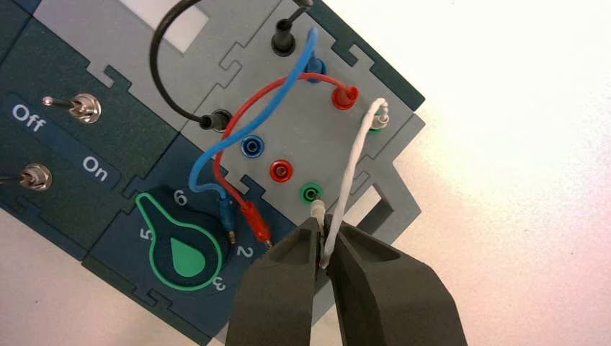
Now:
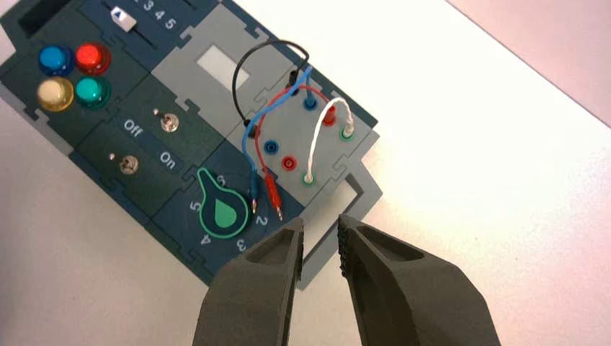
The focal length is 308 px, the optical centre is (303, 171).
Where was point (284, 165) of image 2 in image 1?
[275, 174]
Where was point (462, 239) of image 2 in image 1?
[507, 231]
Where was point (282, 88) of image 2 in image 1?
[267, 41]
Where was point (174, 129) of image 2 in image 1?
[94, 119]
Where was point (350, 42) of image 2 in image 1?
out of view
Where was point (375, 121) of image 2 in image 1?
[421, 99]
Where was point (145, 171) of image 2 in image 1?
[64, 186]
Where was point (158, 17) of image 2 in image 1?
out of view
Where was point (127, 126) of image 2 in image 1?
[18, 115]
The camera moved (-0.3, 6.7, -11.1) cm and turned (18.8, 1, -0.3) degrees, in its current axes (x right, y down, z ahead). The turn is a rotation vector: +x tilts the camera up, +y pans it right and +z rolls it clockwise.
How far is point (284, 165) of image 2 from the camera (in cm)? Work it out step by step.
Same point in image 1: (275, 174)
Lens distortion: small
Corrected for the turn = (275, 174) rotated by (-18.8, -1, 0.3) degrees = (267, 279)
Shift in y = 279 − 165 = 114 px
Pixels from centre = 279 − 171 = 108 px
Depth = (focal length × move down − pixels from centre × move ahead) ÷ shift = (308 × 6.7 − 108 × (-11.1)) ÷ 114 = (2063.6 − (-1198.8)) ÷ 114 = 3262.4 ÷ 114 = 28.6 cm
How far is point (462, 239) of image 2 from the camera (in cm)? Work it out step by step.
Same point in image 1: (507, 231)
Lens distortion: small
Corrected for the turn = (507, 231) rotated by (-18.8, -1, 0.3) degrees = (525, 347)
Shift in y = 347 − 239 = 108 px
Pixels from centre = 347 − 171 = 176 px
Depth = (focal length × move down − pixels from centre × move ahead) ÷ shift = (308 × 6.7 − 176 × (-11.1)) ÷ 108 = (2063.6 − (-1953.6)) ÷ 108 = 4017.2 ÷ 108 = 37.2 cm
